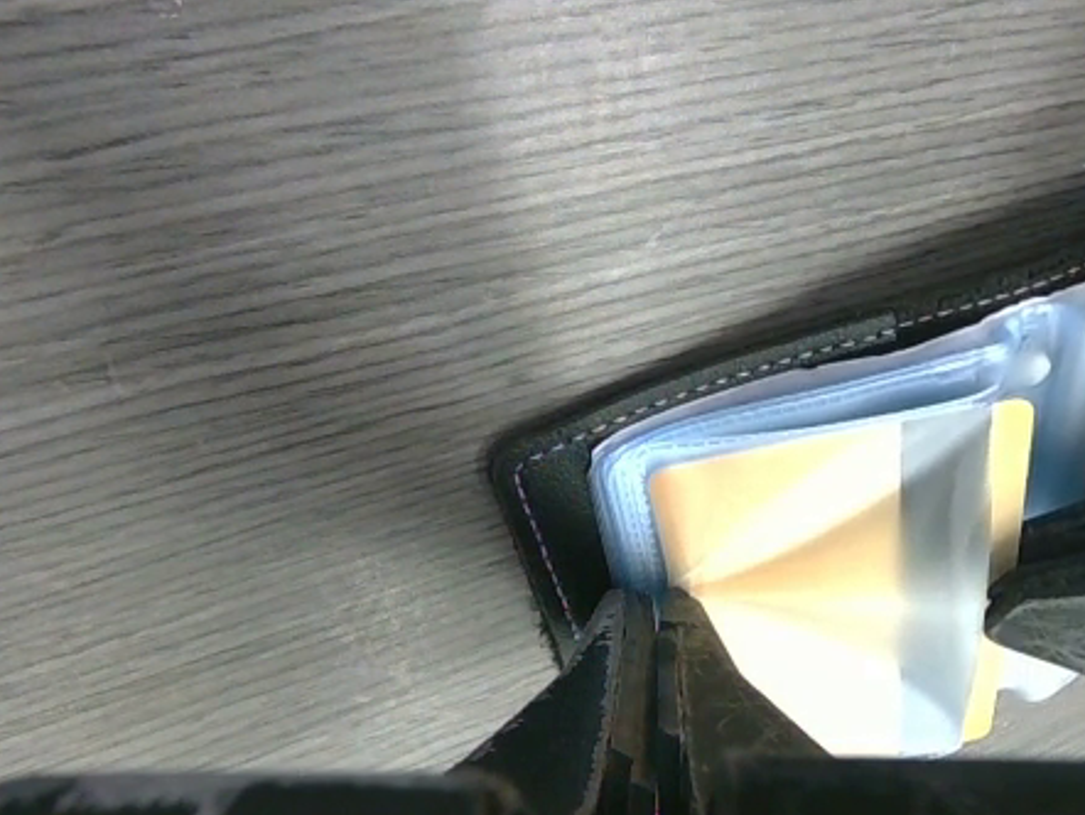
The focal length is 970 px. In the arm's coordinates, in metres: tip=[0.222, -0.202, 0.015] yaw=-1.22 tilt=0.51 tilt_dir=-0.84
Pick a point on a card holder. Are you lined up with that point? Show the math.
Card holder: pixel (541, 465)
Going straight down, the gripper lands at: (634, 583)
Gap right in the image: about -0.014 m
Gap up in the image: about 0.032 m
Image right, in the arm's axes = (cos(yaw), sin(yaw)) = (cos(-1.22), sin(-1.22)) = (0.344, -0.939)
Image up, in the arm's axes = (-sin(yaw), cos(yaw)) = (0.939, 0.344)
Move = gap right * image right + gap up * image up = -0.014 * (0.344, -0.939) + 0.032 * (0.939, 0.344) = (0.025, 0.024) m
Goal = tip + move = (0.222, -0.202) + (0.025, 0.024) = (0.247, -0.178) m
Length of the move = sqrt(0.025^2 + 0.024^2) = 0.035 m
Lined up (within 0.02 m)? 0.035 >= 0.02, so no
